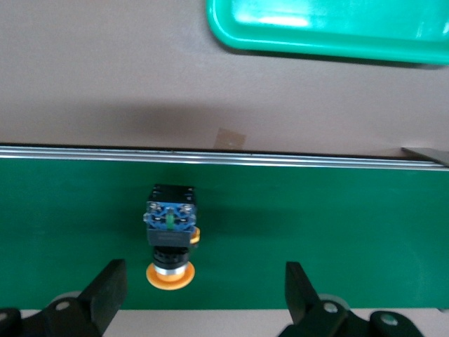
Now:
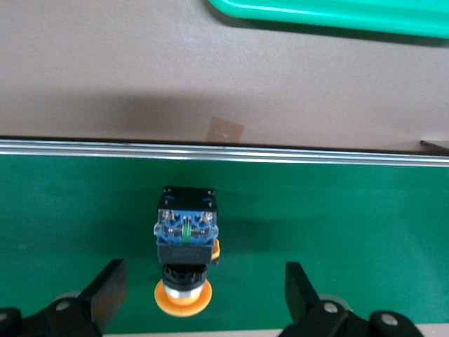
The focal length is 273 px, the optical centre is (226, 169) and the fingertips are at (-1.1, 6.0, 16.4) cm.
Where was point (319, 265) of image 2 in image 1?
[311, 251]
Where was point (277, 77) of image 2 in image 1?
[274, 94]
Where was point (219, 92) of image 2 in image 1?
[224, 107]
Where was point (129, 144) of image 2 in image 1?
[135, 150]
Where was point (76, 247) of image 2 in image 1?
[83, 232]
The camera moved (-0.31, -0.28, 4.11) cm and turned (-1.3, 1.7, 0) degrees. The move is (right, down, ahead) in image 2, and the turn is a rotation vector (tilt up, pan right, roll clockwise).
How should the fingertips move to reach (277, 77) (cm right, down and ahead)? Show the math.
In image 1: (274, 94)
Lens distortion: small
Corrected for the turn = (274, 94) rotated by (1.3, -1.7, 0) degrees = (266, 88)
Disparity in x = 266 - 277 = -11 px
Pixels from centre = 266 - 226 = 40 px
Depth = (focal length * move right - pixels from centre * move ahead) / disparity = (273 * (-0.31) - 40 * 4.11) / (-11) = (-84.63 - 164.4) / (-11) = -249.03 / (-11) = 22.6 cm
Right of the camera = (x - centre x) * depth / focal length = (277 - 226) * 22.6 / 273 = 4.2 cm
Down from the camera = (y - centre y) * depth / focal length = (77 - 169) * 22.6 / 273 = -7.6 cm
Offset = (right, down, depth) - fingertips = (4.2, -7.6, 22.6) - (-1.1, 6.0, 16.4) = (5.3, -13.6, 6.2) cm
Between the fingers? no
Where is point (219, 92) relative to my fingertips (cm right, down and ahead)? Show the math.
In image 1: (224, 107)
Lens distortion: small
Corrected for the turn = (224, 107) rotated by (1.3, -1.7, 0) degrees = (216, 100)
Disparity in y = 100 - 92 = 8 px, too small to triangulate
Depth by eye ≈ 22.3 cm
Right of the camera = (x - centre x) * depth / focal length = (219 - 226) * 22.3 / 273 = -0.6 cm
Down from the camera = (y - centre y) * depth / focal length = (92 - 169) * 22.3 / 273 = -6.3 cm
Offset = (right, down, depth) - fingertips = (-0.6, -6.3, 22.3) - (-1.1, 6.0, 16.4) = (0.5, -12.3, 5.9) cm
Between the fingers? no
